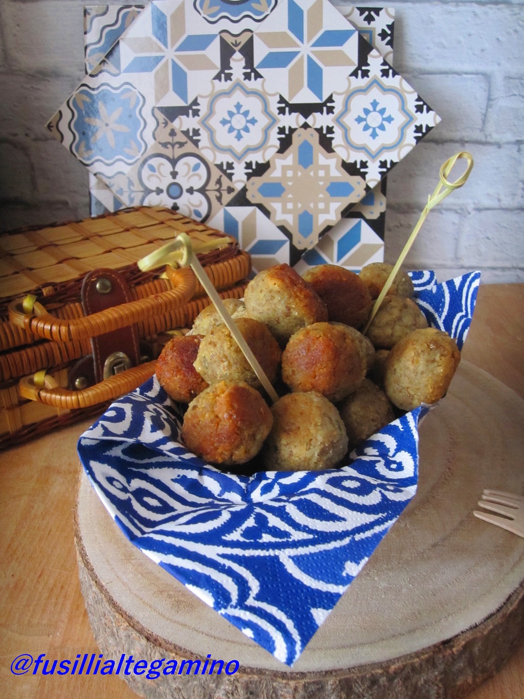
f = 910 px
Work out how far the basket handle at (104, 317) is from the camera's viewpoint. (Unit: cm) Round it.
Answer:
Maybe 48 centimeters.
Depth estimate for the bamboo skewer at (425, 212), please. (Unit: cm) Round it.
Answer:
39 centimeters.
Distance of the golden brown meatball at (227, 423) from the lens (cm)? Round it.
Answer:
About 35 centimeters from the camera.
